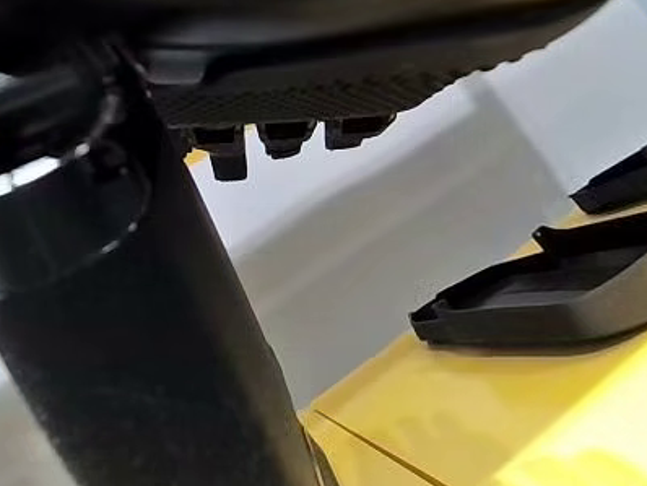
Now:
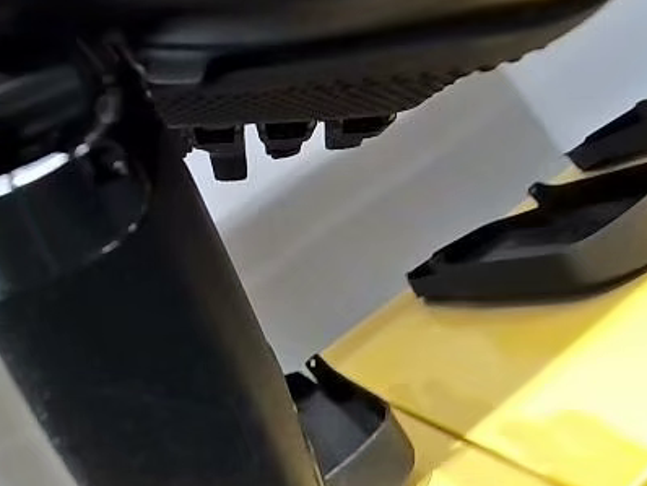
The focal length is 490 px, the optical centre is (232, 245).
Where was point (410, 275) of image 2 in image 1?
[413, 316]
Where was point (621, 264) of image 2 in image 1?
[632, 315]
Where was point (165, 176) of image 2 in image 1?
on the gripper
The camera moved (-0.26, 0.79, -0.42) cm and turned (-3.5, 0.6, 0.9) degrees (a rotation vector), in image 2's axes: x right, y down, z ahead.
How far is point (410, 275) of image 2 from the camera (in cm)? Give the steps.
Match in image 1: (413, 316)
Lens distortion: small
Corrected for the turn = (413, 316) rotated by (3.5, -0.6, -0.9) degrees = (407, 283)
Disparity in y = 283 − 275 = 8 px, too small to triangulate
Estimated depth ≈ 53.8 cm
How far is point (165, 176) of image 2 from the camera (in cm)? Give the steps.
Match in image 1: it moves with the camera, so can't triangulate
Estimated depth ≈ 6.2 cm
